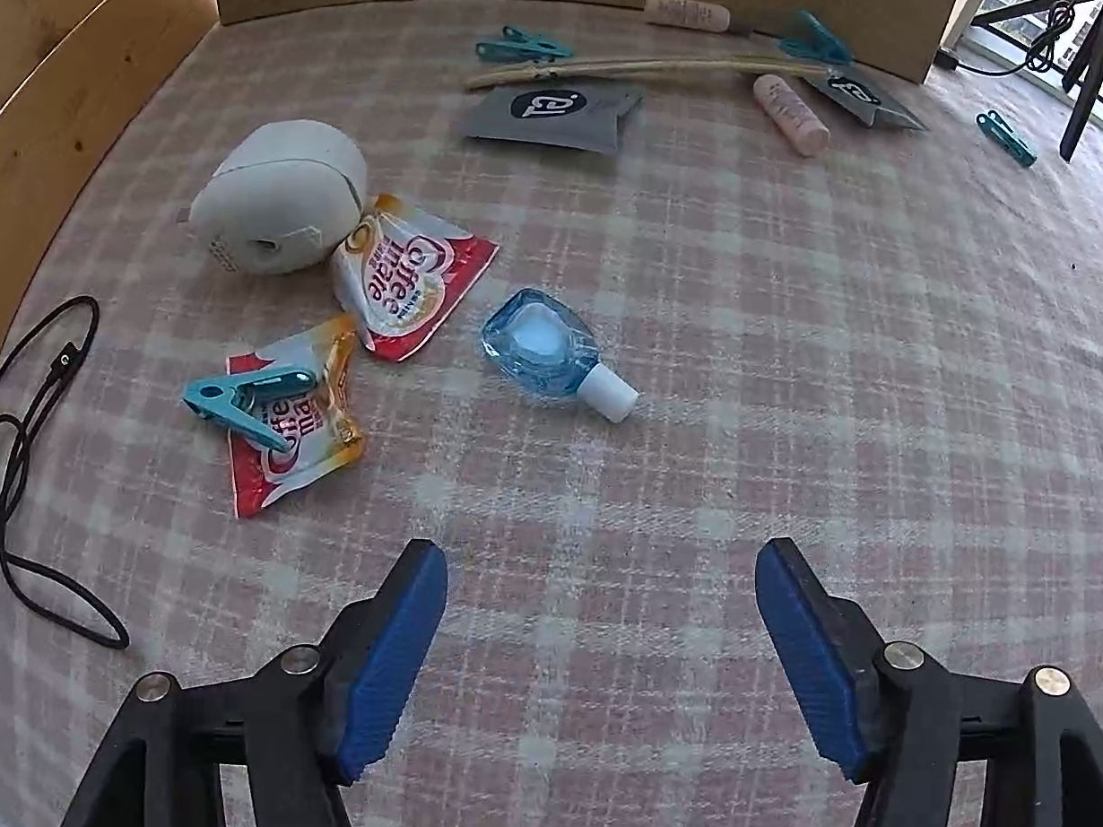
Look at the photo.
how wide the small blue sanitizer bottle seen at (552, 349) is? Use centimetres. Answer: 2.9 centimetres
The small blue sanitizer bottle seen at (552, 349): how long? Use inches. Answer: 2.2 inches
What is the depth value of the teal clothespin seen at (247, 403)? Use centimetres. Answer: 16.6 centimetres
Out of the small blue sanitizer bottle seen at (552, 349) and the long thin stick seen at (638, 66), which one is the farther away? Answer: The long thin stick
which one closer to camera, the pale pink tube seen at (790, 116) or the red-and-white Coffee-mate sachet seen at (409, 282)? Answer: The red-and-white Coffee-mate sachet
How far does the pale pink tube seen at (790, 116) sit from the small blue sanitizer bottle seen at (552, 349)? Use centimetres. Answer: 18.3 centimetres
